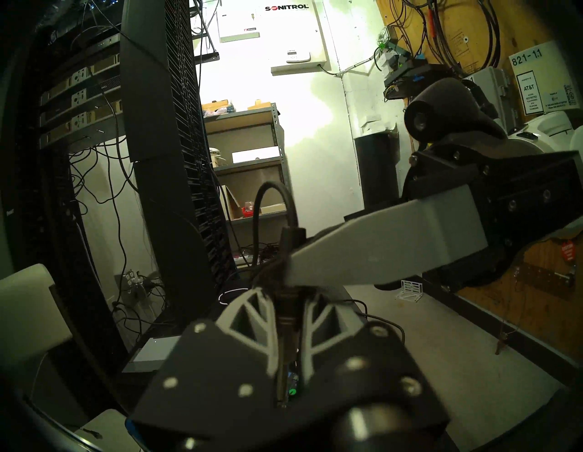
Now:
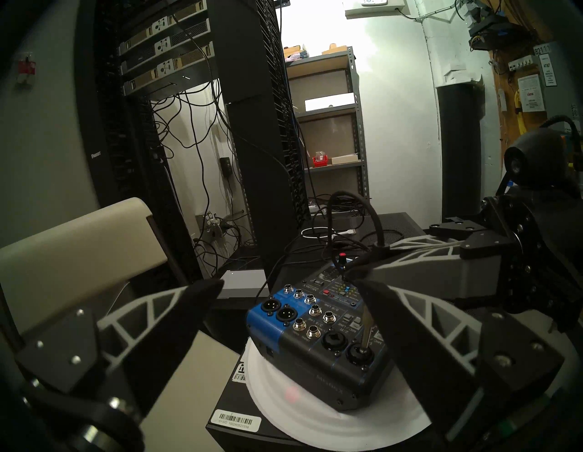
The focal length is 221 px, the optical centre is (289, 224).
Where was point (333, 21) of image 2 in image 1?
[259, 77]
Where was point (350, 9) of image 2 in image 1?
[276, 66]
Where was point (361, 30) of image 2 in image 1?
[285, 86]
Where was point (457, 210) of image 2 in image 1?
hidden
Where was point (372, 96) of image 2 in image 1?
[296, 149]
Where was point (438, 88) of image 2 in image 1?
[356, 139]
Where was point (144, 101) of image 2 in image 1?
[60, 154]
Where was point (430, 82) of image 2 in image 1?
[349, 134]
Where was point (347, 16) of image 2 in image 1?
[273, 73]
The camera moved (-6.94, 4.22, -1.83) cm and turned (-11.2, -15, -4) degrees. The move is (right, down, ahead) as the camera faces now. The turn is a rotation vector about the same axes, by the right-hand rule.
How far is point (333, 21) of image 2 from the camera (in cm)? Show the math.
Same point in image 1: (259, 77)
Lens distortion: too large to triangulate
Depth by eye ≈ 145.7 cm
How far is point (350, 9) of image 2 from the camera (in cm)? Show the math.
Same point in image 1: (276, 66)
Lens distortion: too large to triangulate
Depth by eye ≈ 135.1 cm
